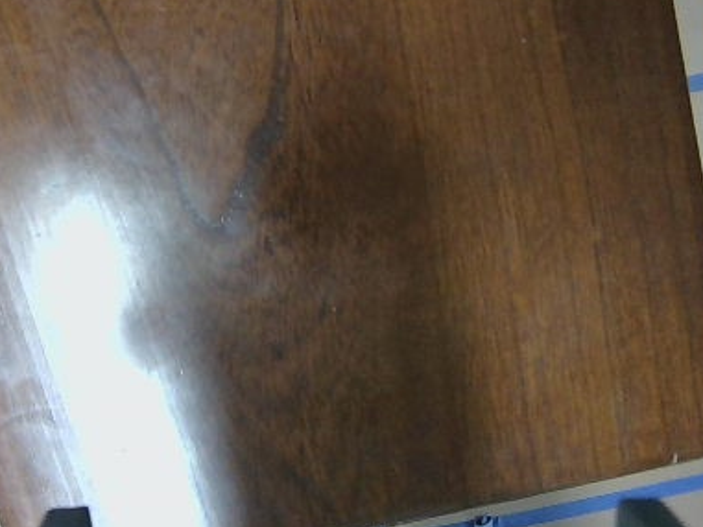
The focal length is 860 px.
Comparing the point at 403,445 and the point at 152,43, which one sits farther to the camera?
the point at 403,445

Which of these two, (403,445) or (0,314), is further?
(403,445)

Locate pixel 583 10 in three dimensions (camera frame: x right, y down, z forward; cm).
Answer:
(7.4, -8.2, 27.7)

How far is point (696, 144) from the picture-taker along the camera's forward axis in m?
0.290

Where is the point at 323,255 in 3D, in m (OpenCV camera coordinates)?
(-0.009, -0.003, 0.287)

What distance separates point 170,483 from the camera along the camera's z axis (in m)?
0.298

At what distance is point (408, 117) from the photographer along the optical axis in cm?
27.9

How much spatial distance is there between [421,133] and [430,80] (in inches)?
0.69

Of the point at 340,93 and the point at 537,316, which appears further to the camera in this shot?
the point at 537,316

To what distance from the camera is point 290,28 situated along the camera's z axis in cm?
27.0

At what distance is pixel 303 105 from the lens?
27.5 cm

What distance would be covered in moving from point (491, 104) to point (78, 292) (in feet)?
0.493

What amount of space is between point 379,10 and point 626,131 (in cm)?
9.1

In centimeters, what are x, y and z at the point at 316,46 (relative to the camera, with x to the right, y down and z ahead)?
(-1.1, -7.0, 27.2)

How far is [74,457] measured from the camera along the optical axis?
0.961 feet

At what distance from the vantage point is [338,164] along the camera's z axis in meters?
0.281

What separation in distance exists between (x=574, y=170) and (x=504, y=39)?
49 mm

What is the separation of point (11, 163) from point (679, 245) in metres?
0.223

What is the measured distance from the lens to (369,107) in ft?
0.911

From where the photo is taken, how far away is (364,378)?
11.70 inches
